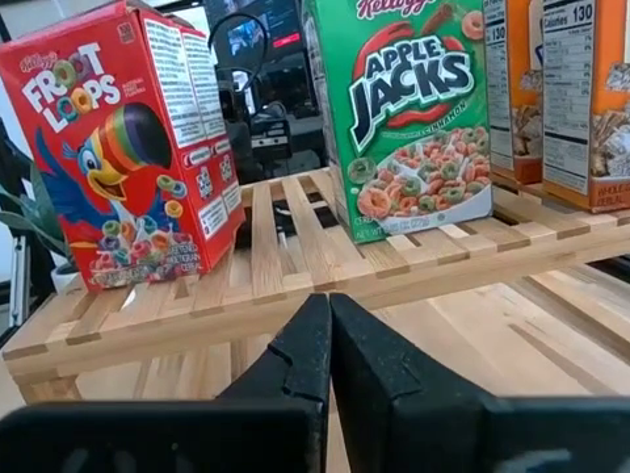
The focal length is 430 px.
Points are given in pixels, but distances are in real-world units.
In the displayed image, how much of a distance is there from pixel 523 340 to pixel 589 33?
11.31 inches

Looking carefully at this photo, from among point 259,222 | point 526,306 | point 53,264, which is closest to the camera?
point 259,222

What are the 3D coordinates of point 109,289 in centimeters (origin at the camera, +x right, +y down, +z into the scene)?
(-10.8, 2.8, 21.7)

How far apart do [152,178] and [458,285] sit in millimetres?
145

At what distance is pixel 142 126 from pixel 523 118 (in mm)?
200

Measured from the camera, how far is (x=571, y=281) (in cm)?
46.5

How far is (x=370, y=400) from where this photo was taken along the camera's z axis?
0.226ft

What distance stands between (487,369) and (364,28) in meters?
0.30

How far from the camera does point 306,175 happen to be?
408 mm

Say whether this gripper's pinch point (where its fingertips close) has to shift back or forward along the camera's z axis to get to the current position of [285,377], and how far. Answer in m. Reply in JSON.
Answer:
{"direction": "back", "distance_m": 0.046}

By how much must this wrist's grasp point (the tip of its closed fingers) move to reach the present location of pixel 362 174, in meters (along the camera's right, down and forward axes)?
(0.018, -0.048, 0.091)

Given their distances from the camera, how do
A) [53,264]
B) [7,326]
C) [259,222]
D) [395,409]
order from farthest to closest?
[53,264], [7,326], [259,222], [395,409]

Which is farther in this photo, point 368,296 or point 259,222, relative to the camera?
point 259,222

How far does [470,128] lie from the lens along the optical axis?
0.653 ft

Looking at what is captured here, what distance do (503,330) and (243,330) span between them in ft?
1.03

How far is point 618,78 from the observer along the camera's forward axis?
0.18m

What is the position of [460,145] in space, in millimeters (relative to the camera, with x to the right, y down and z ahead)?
(67, -42, 201)

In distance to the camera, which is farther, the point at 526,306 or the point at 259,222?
the point at 526,306

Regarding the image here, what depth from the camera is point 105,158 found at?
0.19m

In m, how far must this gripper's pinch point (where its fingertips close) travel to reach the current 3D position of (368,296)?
0.08

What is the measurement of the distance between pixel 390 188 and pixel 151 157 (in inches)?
4.36

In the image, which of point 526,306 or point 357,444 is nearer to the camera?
point 357,444

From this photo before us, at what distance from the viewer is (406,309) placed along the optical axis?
0.48 meters

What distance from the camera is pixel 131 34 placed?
17.1cm

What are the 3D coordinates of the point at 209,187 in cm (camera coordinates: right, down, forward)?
(-5.4, -2.5, 21.5)

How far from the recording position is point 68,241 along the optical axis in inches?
8.13

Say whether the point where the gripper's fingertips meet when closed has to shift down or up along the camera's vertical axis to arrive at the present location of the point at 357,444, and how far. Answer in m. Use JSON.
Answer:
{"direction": "down", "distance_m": 0.019}
